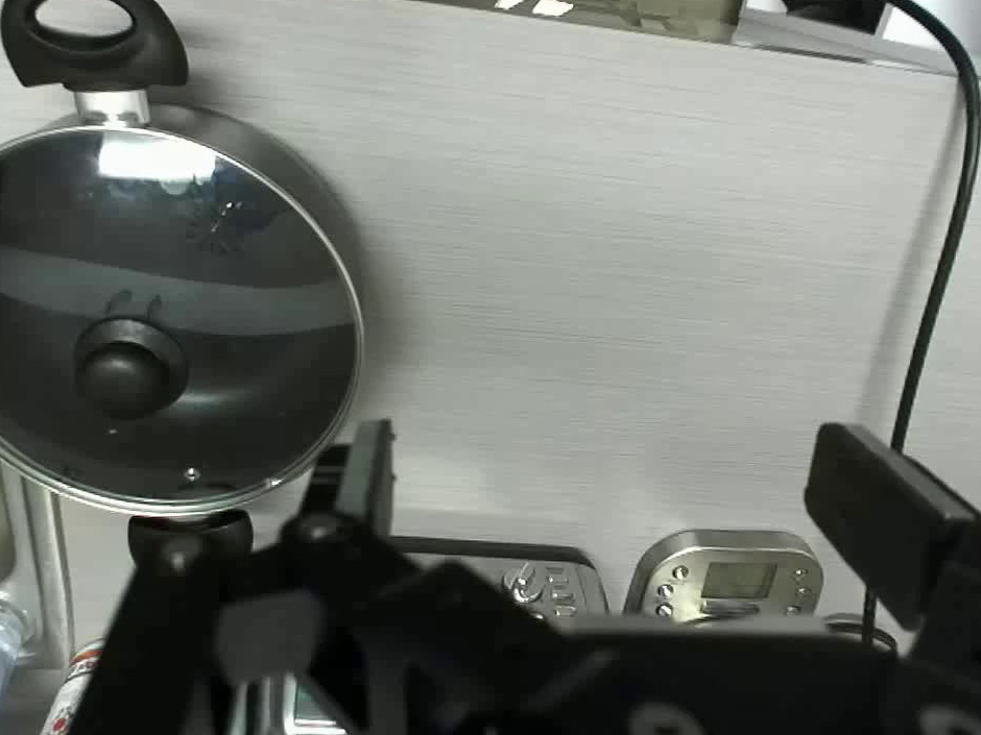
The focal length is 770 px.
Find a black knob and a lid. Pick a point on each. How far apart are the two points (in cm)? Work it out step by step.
Black knob: pixel (130, 358), depth ≈ 38.7 cm
Lid: pixel (135, 316), depth ≈ 41.2 cm
Gap in the image plane ≈ 2.4 cm
Depth gap = 41.2 − 38.7 = 2.5 cm
Straight-line distance = √(gap in the image plane² + depth gap²) = √(2.4² + 2.5²) = 3.5 cm
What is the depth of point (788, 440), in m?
0.622
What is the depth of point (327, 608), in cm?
10.5
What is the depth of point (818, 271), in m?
0.548
